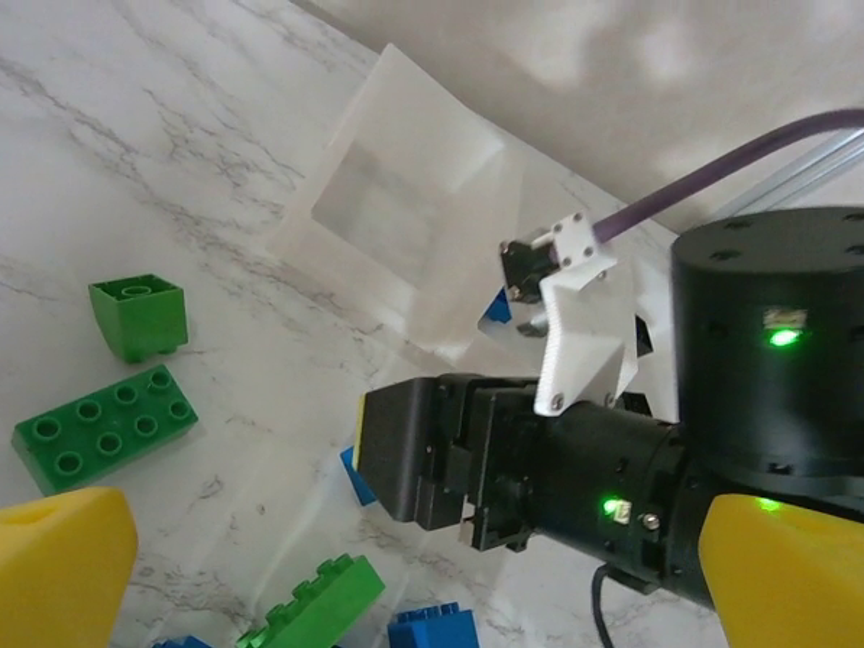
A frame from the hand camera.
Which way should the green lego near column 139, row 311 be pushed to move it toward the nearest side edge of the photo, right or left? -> Left.
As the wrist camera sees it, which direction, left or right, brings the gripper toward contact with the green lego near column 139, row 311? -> Left.
